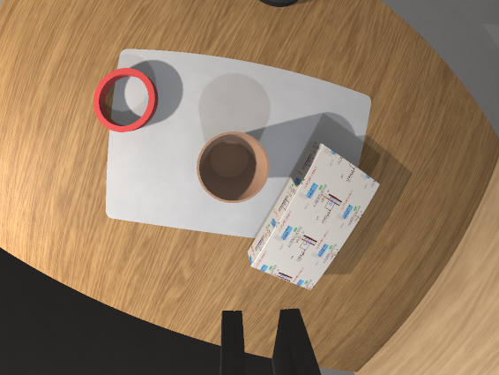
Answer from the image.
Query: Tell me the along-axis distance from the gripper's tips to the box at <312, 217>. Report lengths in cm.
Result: 29.4 centimeters from the fingertips.
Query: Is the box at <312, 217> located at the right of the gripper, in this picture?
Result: yes
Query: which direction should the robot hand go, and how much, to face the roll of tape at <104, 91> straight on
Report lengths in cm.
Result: Go 19.0 centimeters to the left and 12.0 centimeters up.
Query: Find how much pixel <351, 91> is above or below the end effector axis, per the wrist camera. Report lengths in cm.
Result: Roughly 12.8 centimeters up.
